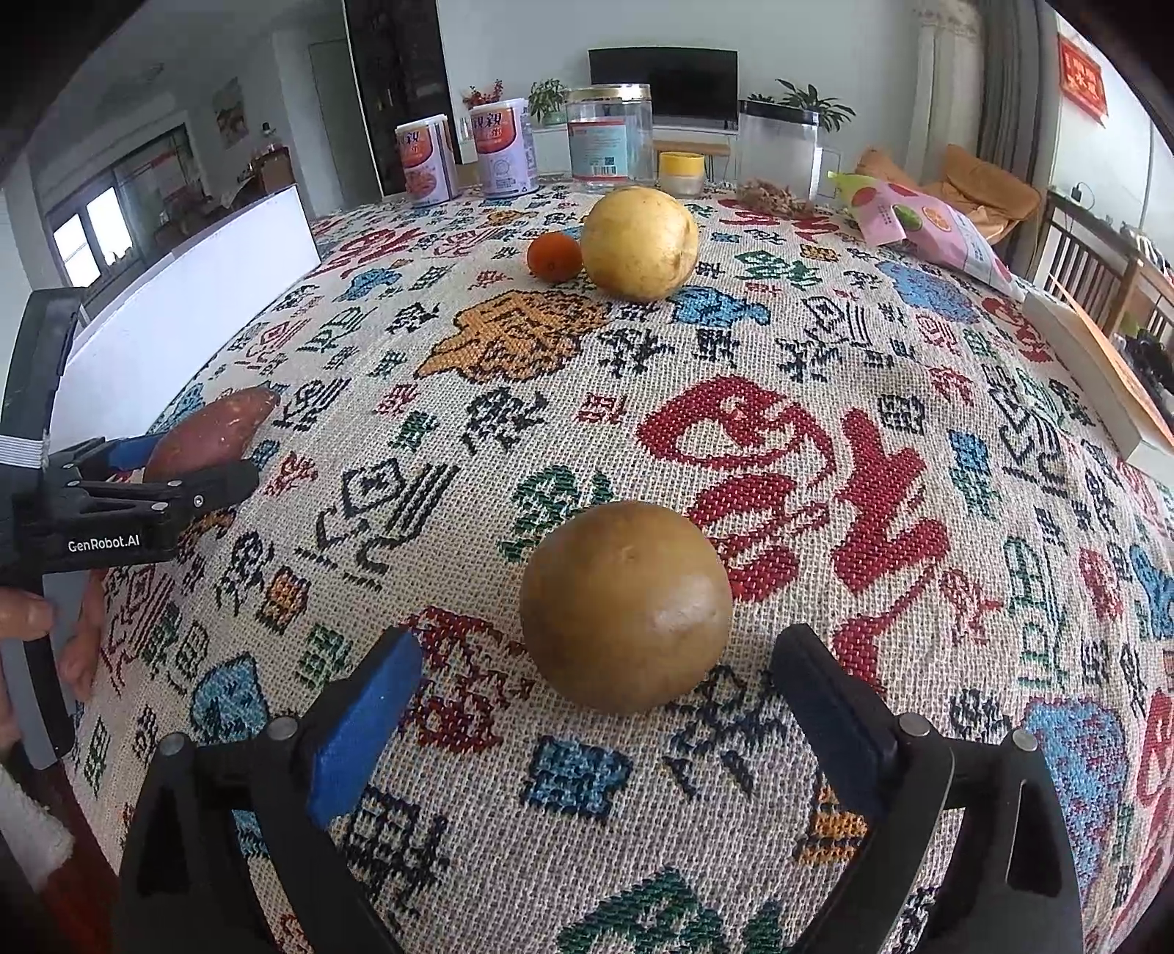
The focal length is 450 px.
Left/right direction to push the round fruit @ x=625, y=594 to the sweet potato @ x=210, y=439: left.
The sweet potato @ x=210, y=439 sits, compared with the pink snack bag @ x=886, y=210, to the left in the photo.
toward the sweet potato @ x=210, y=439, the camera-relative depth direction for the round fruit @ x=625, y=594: farther
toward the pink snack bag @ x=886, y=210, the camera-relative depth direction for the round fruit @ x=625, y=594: farther
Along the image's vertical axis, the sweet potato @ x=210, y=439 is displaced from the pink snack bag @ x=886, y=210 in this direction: down.
